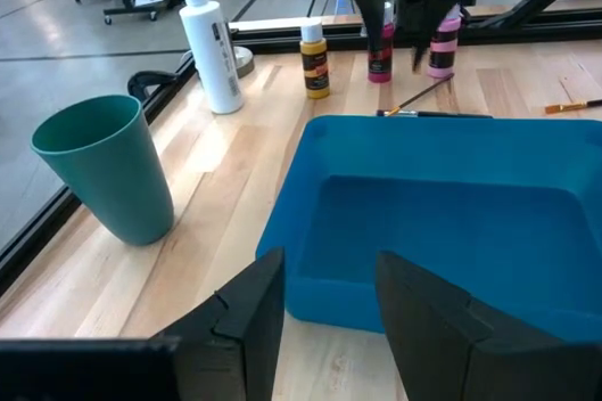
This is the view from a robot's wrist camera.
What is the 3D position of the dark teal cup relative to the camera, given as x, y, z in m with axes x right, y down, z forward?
-0.142, -0.013, 0.304
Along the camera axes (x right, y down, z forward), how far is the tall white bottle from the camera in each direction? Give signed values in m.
-0.109, -0.207, 0.433
